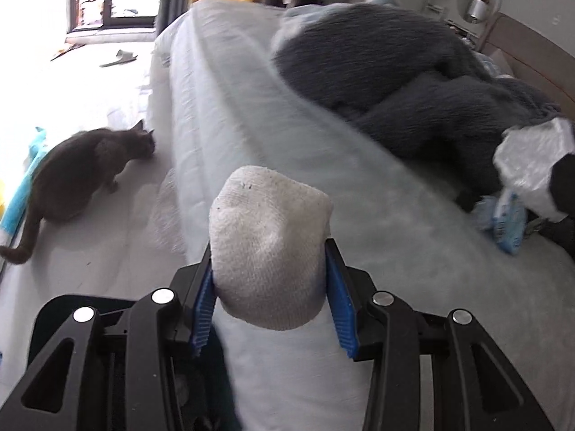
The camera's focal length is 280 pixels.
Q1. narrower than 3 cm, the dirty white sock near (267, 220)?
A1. no

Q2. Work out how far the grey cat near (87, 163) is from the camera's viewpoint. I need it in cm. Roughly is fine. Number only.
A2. 57

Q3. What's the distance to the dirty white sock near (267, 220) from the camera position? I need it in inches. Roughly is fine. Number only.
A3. 4

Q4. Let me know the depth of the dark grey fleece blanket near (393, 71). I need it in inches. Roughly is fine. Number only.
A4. 9

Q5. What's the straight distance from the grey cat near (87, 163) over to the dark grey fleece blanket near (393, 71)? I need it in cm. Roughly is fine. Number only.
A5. 66

